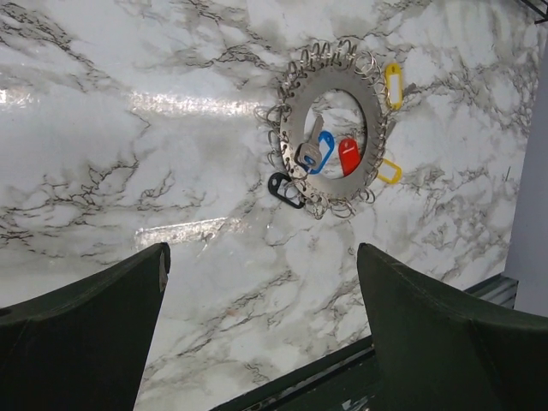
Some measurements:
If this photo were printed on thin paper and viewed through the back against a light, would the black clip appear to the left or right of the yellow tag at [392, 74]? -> Right
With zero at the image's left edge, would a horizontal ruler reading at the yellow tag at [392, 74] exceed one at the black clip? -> Yes
